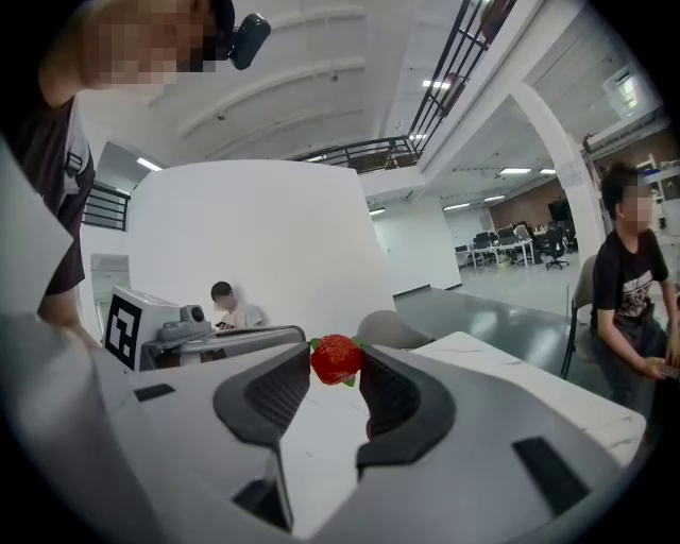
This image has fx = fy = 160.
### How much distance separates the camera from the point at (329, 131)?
499 cm

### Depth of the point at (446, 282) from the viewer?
432 cm

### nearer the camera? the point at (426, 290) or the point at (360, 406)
The point at (360, 406)

